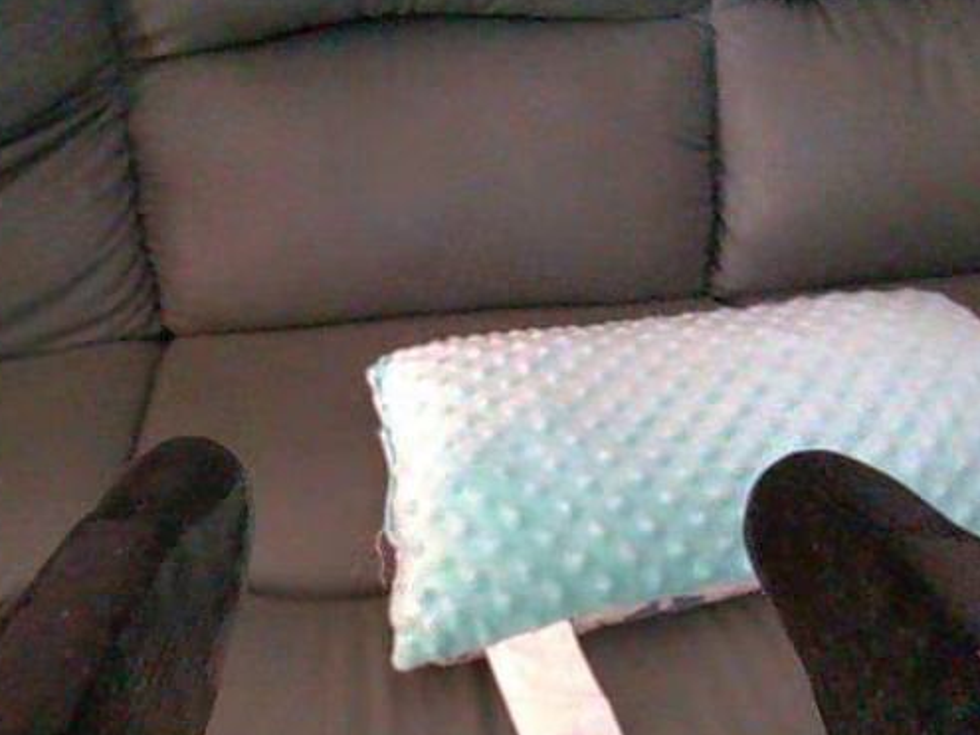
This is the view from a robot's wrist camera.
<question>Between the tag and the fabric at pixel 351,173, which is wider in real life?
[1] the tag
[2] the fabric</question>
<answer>[2] the fabric</answer>
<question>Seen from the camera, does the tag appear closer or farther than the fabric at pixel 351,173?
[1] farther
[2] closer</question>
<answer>[2] closer</answer>
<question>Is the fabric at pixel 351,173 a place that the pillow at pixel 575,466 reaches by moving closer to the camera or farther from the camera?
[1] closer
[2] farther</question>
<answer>[2] farther</answer>
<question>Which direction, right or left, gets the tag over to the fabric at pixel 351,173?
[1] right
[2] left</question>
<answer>[2] left</answer>
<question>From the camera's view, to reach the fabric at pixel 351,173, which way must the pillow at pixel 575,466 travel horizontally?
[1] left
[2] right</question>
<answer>[1] left</answer>
